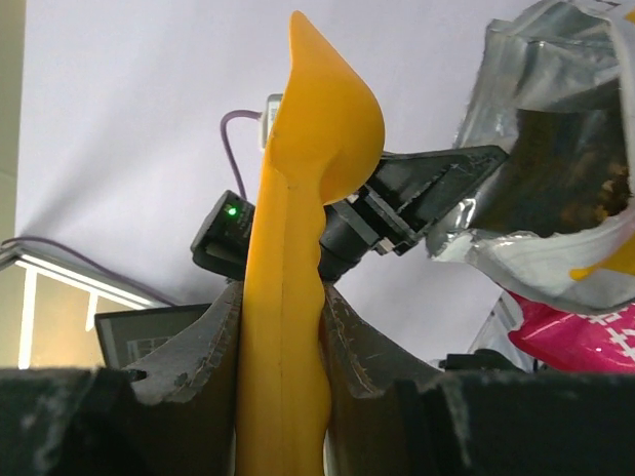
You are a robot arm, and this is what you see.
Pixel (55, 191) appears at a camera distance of 80.1 cm.
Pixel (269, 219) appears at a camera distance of 13.5 cm.
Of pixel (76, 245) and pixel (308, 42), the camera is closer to pixel (308, 42).
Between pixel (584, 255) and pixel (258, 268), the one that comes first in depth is pixel (258, 268).
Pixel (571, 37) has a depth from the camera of 24.9 cm.
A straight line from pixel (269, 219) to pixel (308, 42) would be 8.4 cm long.
